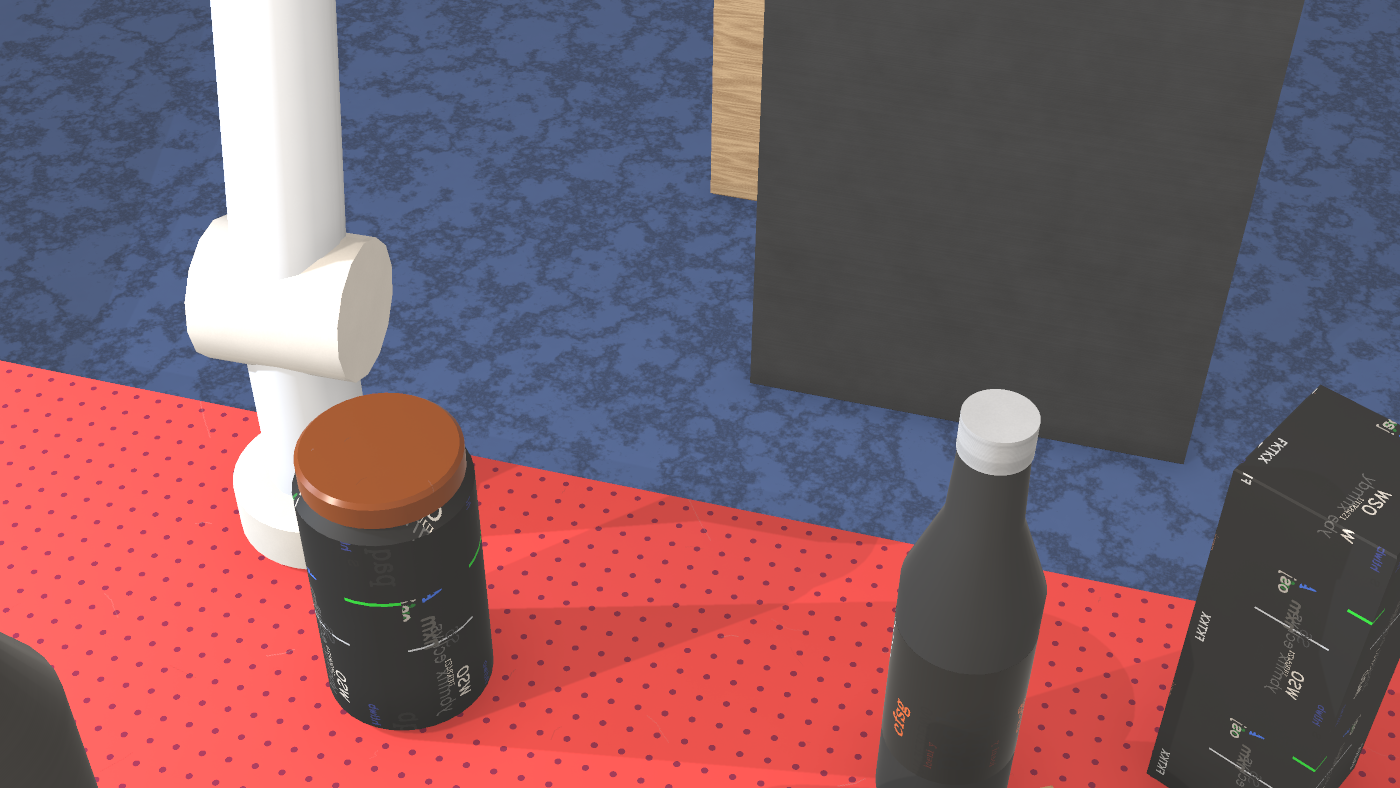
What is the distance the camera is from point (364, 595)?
0.797 meters

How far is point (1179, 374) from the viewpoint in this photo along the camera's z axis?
2168mm

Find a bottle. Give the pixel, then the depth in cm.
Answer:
(967, 613), 73.0 cm

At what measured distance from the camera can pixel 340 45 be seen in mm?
2957

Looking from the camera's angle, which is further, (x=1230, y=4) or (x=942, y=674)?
(x=1230, y=4)

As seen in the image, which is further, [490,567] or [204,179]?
[204,179]

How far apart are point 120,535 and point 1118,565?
1.422 metres

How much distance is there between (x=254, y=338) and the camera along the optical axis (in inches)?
33.46

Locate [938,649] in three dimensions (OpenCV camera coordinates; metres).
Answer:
(0.097, 0.103, 0.745)

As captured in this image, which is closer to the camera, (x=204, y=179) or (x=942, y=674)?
(x=942, y=674)

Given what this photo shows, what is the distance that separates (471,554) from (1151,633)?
34.4 cm

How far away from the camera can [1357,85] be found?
2.901 metres

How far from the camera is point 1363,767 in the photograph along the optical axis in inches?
33.75

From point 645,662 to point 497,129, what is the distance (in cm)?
197.9

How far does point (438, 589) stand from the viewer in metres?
0.806

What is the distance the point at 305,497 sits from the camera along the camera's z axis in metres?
0.782

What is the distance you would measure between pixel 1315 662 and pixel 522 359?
1727mm

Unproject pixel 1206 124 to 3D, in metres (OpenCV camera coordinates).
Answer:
(0.535, -0.285, 1.943)

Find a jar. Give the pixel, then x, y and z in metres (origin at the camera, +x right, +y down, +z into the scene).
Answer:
[394, 559], at (-0.130, 0.070, 0.782)
